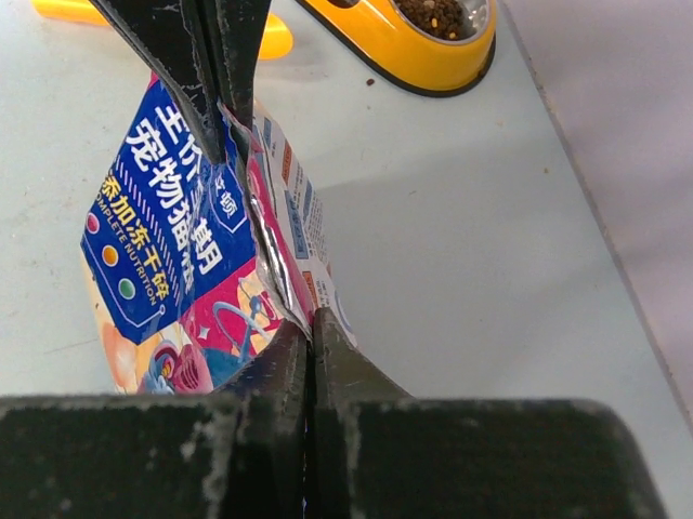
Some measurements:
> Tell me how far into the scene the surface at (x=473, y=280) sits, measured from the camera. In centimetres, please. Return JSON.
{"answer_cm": 50.9}
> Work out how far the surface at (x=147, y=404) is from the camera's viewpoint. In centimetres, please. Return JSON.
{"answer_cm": 3.4}
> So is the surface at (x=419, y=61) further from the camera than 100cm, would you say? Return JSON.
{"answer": false}
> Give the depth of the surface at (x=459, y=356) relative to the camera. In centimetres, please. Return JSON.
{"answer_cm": 48.2}
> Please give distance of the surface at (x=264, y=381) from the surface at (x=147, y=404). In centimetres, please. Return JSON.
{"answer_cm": 5.4}
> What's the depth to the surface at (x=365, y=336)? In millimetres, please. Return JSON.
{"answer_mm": 449}
